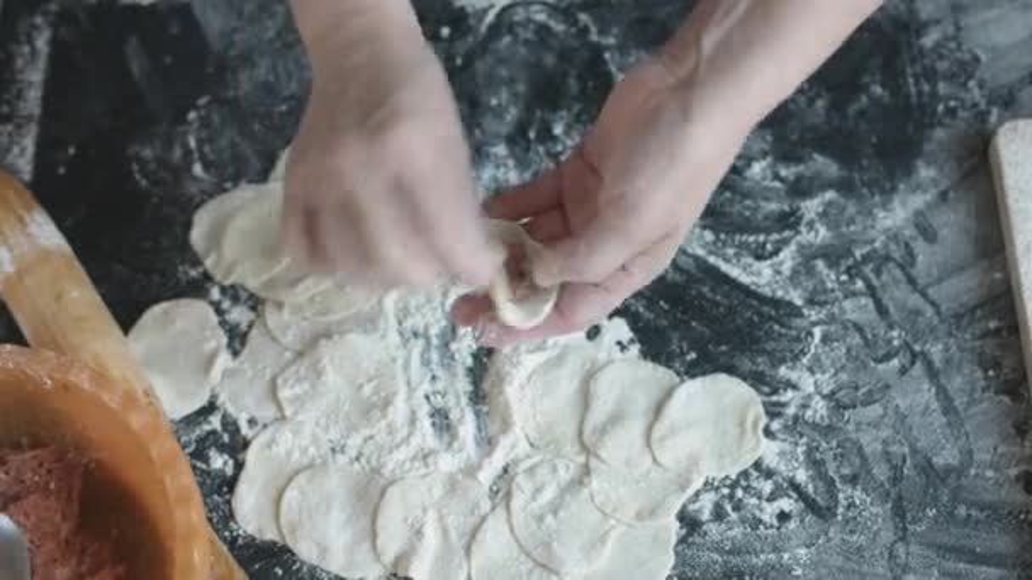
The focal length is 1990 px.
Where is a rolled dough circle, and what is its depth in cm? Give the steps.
Pixel: (180, 353)
Edge pixels: (172, 301), (189, 412)
Size in pixels = sqrt((189 - 172)^2 + (412 - 301)^2) = 112 px
Real size ≈ 7.0 cm
Distance from the camera = focal length * real size / size in pixels = 1990 * 7.0 / 112 = 124.4 cm
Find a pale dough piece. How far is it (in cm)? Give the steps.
Pixel: (342, 382)
Edge pixels: (277, 389), (399, 375)
Size in pixels = sqrt((399 - 277)^2 + (389 - 375)^2) = 123 px
Real size ≈ 7.5 cm
Distance from the camera = focal length * real size / size in pixels = 1990 * 7.5 / 123 = 121.3 cm
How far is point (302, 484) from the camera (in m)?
1.194
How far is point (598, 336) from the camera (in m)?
1.240
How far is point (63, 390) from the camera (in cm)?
112.3
